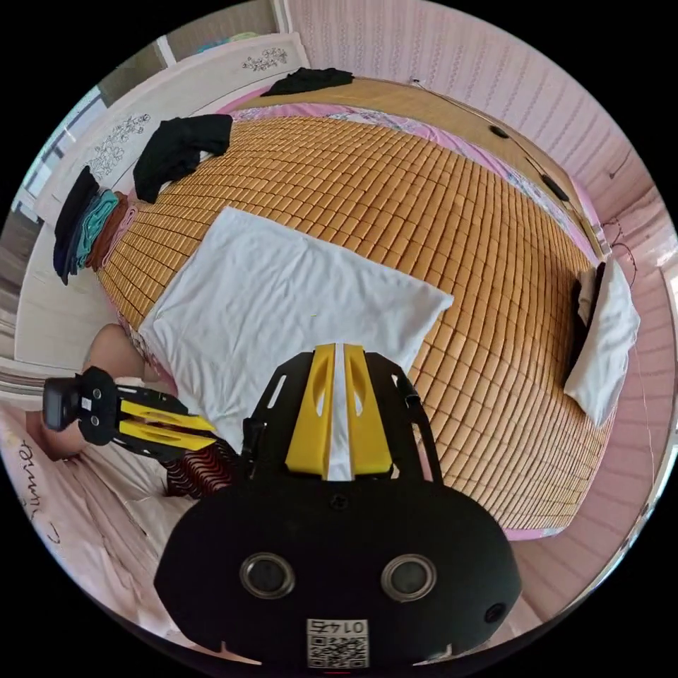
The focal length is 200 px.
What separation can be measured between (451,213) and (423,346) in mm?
286

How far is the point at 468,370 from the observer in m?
0.264

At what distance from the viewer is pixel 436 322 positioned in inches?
10.82

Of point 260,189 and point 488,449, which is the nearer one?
point 488,449

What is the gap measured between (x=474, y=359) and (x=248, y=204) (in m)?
0.518

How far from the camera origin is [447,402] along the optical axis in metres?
0.258

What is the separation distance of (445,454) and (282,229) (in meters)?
0.460

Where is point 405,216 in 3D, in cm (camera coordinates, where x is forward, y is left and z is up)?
(30.8, -12.2, 23.6)

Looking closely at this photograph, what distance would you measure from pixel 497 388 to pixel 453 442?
0.373 feet

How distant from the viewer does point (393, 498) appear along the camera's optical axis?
43 mm

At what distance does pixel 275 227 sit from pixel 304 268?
113 mm

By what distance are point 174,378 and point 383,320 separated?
1.234 feet

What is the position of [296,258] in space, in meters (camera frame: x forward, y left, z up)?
(0.300, 0.071, 0.141)

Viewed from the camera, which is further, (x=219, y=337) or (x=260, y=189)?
(x=260, y=189)

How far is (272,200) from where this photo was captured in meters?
0.328

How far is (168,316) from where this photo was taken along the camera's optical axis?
296mm

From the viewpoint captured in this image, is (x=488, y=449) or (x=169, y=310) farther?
(x=169, y=310)

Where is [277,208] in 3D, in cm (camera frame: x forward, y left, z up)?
(32.3, 12.3, 26.7)

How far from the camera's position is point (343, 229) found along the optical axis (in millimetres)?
308

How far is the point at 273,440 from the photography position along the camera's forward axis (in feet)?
0.211

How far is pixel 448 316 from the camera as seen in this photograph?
27.5 centimetres
